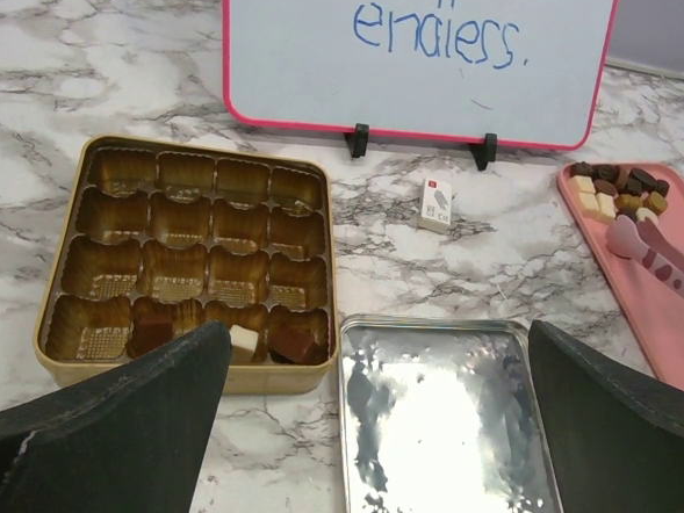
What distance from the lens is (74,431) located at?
8.2 centimetres

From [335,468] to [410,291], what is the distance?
6.59 inches

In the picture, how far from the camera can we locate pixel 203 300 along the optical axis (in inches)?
13.97

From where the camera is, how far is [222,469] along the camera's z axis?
34.5 cm

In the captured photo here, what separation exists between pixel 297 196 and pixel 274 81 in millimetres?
118

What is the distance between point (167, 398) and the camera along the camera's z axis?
0.112 meters

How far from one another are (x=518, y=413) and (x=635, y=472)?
36.4 centimetres

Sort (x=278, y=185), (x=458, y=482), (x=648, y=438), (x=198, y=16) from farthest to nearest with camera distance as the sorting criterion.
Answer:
(x=198, y=16), (x=278, y=185), (x=458, y=482), (x=648, y=438)

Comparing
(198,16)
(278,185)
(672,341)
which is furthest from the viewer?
(198,16)

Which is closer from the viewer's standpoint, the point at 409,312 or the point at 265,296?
the point at 265,296

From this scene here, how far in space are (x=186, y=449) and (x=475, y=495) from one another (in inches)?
12.42

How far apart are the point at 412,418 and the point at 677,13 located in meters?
0.785

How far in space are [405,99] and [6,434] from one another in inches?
19.25

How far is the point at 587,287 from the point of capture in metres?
0.512

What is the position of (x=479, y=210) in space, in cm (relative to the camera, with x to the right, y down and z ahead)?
(14.9, -4.9, 53.0)

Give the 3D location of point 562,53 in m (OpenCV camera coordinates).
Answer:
(0.246, -0.226, 0.538)

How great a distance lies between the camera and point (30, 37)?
0.501 metres

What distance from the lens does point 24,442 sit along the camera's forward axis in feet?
0.236

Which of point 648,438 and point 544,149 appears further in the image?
point 544,149

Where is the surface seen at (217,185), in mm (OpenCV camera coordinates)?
(-99, -58, 424)

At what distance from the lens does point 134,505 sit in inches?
3.89

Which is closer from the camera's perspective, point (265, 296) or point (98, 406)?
point (98, 406)

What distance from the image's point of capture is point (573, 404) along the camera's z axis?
0.106m
